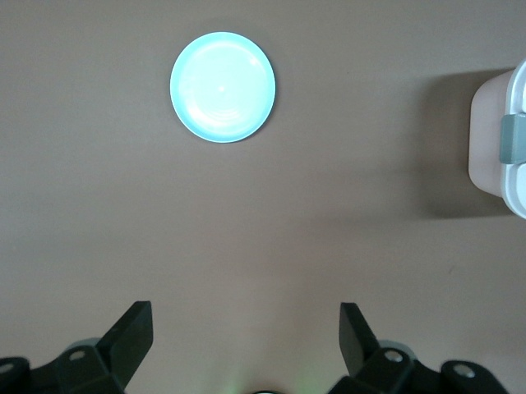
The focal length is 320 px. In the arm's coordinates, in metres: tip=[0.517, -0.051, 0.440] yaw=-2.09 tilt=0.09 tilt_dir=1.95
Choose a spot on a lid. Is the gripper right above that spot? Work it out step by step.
Lid: pixel (514, 125)
Where the gripper would land: (273, 196)
Gap right in the picture ≈ 0.319 m
Gap up in the picture ≈ 0.112 m
Picture right, in the arm's axes = (cos(yaw), sin(yaw)) = (cos(-2.09), sin(-2.09)) = (-0.496, -0.868)
Picture up, in the arm's axes = (-sin(yaw), cos(yaw)) = (0.868, -0.496)
Move = gap right × picture right + gap up × picture up = 0.319 × (-0.496, -0.868) + 0.112 × (0.868, -0.496) = (-0.061, -0.332) m
Target = tip + move = (0.517, -0.051) + (-0.061, -0.332) = (0.456, -0.383) m
Length of the move = √((-0.061)² + (-0.332)²) = 0.338 m
Lined up (within 0.02 m)? 0.338 ≥ 0.02, so no
